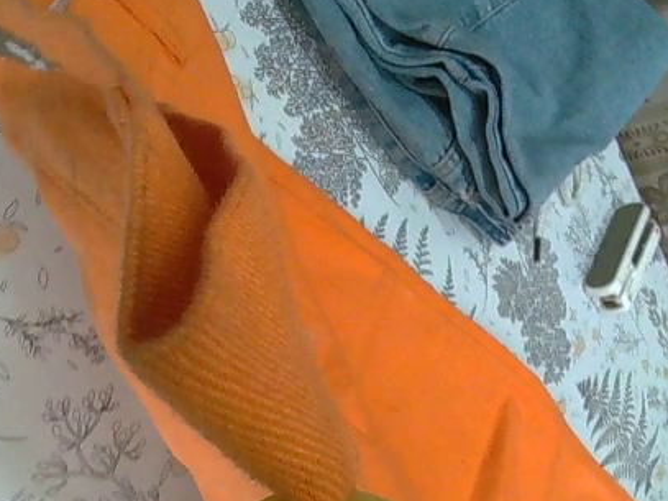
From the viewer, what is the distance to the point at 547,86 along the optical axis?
1.528 ft

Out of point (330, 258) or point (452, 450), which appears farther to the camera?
point (452, 450)

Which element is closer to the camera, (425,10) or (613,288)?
(425,10)

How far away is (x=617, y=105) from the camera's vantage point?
1.562ft

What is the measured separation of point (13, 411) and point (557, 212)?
0.44 m

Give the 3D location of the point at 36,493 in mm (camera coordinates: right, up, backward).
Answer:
(-135, -110, -276)

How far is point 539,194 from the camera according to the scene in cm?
40.8

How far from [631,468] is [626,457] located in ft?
0.05

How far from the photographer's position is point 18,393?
27.7cm

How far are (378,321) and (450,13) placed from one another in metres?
0.21

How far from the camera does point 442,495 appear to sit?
1.404 feet

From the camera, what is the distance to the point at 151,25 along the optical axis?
0.31 m

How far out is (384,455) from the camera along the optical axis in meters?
0.40

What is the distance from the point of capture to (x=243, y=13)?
1.227 ft

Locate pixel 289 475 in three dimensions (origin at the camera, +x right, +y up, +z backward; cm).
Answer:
(-0.6, -3.2, -8.8)

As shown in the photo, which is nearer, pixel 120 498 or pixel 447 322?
pixel 120 498

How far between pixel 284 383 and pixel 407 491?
13.58 inches
